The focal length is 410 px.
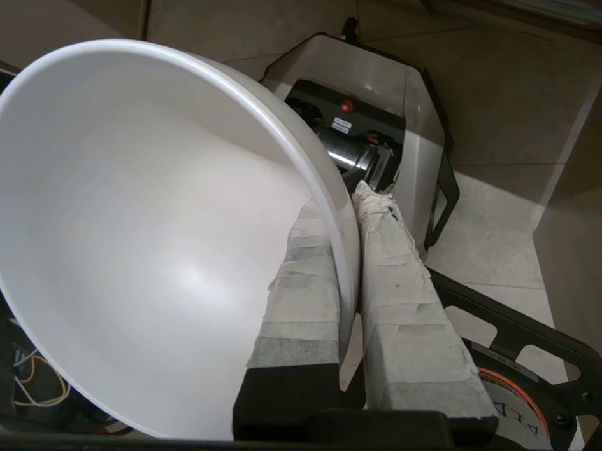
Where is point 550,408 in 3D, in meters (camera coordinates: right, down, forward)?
(0.133, 0.098, 0.213)

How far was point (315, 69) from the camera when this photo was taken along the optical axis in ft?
2.722

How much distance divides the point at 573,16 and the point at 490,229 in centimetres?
51.3

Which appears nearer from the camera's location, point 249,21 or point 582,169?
point 582,169

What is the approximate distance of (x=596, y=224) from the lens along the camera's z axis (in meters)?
0.578

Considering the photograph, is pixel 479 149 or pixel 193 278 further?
pixel 479 149

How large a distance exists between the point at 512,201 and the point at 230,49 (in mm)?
790

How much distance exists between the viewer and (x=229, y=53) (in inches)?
41.41

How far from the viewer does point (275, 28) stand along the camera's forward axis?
971 mm

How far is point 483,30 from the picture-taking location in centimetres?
81.8

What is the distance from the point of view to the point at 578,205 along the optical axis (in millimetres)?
684

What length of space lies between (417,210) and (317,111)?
0.293m

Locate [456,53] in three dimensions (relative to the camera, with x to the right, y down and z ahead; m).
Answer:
(0.333, -0.369, 0.863)

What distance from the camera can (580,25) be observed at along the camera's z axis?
65.8 cm

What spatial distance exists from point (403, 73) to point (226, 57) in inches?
19.62

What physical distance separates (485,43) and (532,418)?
823mm

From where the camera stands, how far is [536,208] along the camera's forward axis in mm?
938

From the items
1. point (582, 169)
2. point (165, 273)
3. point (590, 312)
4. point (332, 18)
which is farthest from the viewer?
point (332, 18)

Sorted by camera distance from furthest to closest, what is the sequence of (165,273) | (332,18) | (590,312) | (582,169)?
(332,18) > (582,169) > (590,312) > (165,273)

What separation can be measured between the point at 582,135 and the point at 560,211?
0.525 ft

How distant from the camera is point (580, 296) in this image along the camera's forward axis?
22.00 inches

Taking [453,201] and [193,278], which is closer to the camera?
[193,278]

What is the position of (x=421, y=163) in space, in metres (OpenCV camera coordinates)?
(0.239, -0.124, 0.806)
